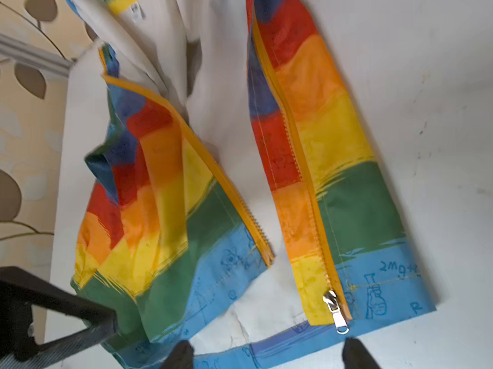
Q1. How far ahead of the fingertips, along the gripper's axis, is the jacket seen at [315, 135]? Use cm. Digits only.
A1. 17.1

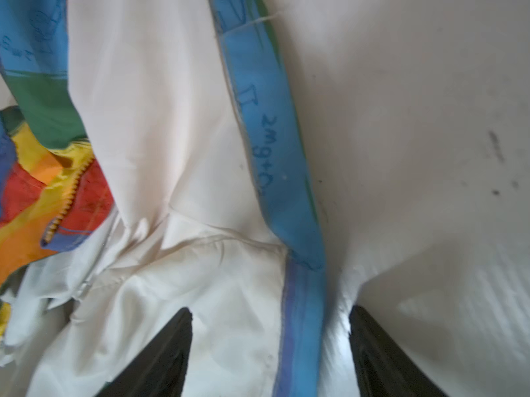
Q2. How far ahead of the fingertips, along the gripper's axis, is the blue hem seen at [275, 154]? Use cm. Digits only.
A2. 2.2

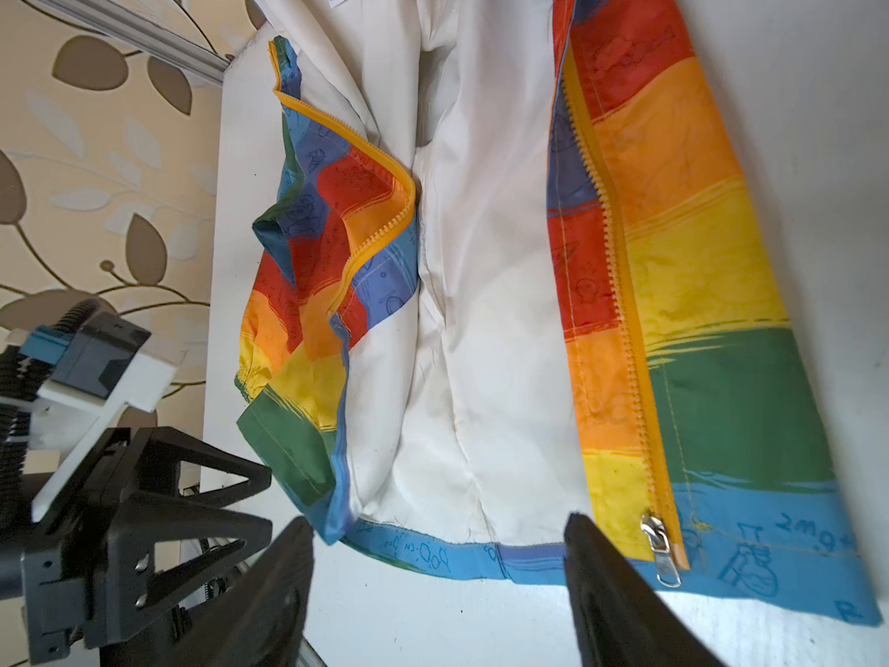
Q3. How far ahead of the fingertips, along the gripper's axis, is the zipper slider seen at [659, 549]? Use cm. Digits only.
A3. 4.7

